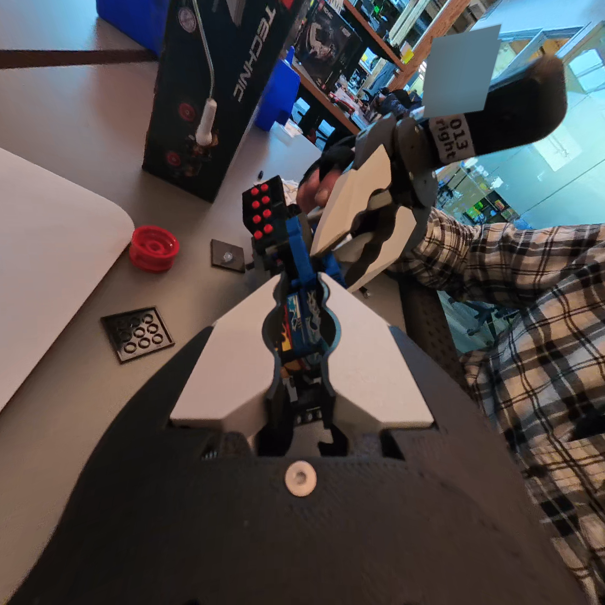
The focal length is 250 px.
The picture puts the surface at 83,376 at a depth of 13.8 cm.
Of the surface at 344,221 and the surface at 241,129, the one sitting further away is the surface at 241,129.
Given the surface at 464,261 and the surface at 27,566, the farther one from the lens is the surface at 464,261.
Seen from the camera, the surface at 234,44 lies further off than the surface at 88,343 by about 3.3 cm.
